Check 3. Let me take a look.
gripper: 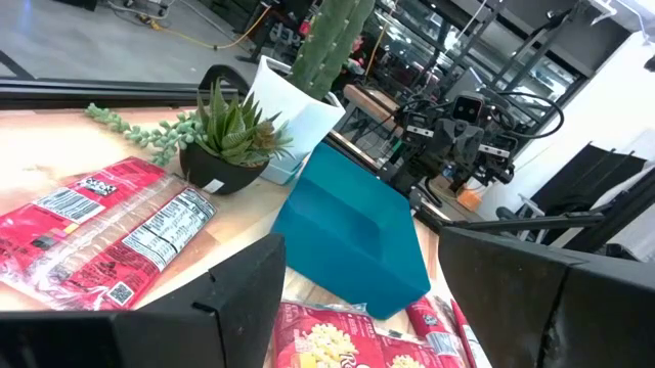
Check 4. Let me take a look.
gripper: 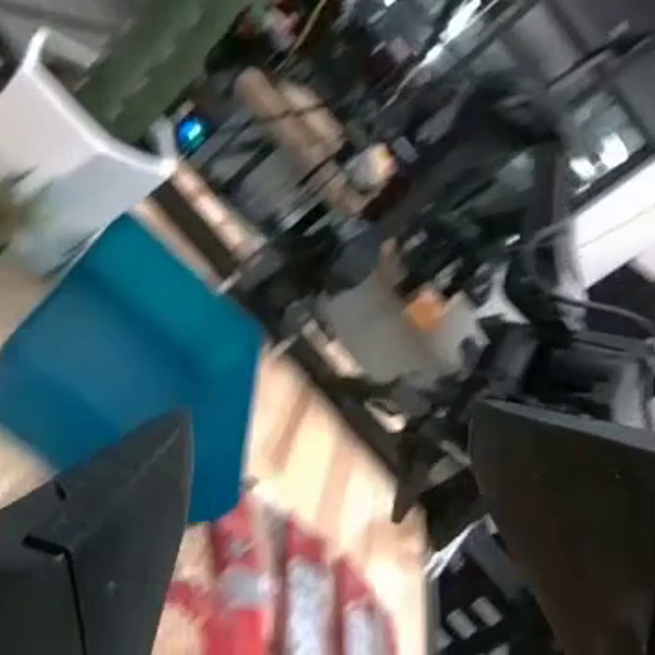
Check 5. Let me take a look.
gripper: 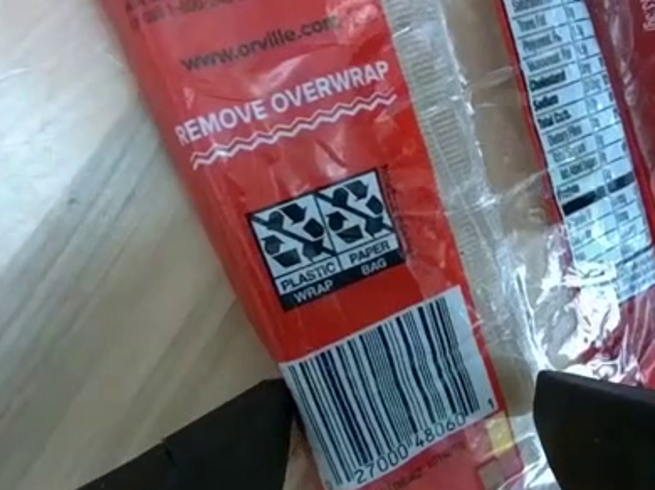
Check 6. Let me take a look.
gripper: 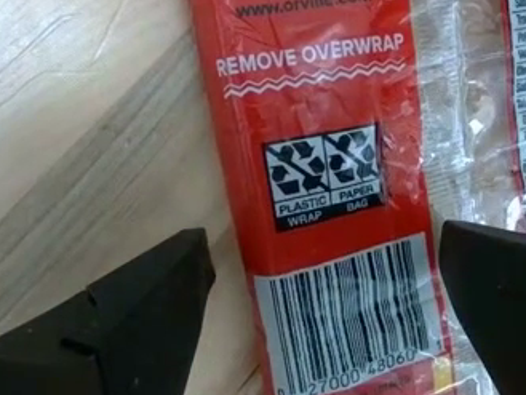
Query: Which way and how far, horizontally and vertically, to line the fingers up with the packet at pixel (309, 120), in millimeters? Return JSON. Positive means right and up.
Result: {"right_mm": -3, "up_mm": 28}
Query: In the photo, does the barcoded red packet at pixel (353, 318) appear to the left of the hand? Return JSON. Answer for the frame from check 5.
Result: {"estimate": true}
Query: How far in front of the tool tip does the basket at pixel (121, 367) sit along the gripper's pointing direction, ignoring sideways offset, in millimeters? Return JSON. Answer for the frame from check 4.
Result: {"estimate_mm": 370}
